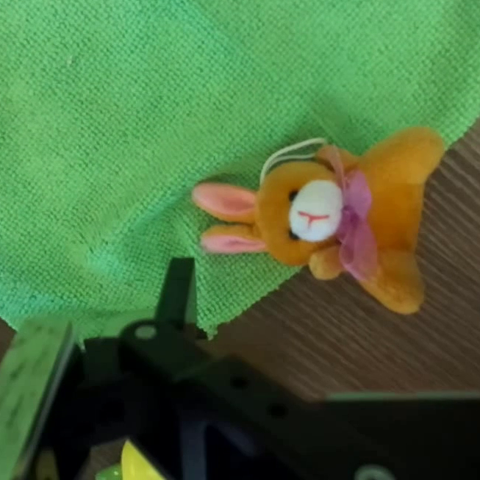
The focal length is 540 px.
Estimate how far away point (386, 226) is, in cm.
17.9
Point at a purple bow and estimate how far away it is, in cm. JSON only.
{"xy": [356, 236], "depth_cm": 17.4}
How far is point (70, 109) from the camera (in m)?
0.208
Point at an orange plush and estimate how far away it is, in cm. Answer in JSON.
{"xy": [330, 216], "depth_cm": 17.4}
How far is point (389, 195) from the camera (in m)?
0.178
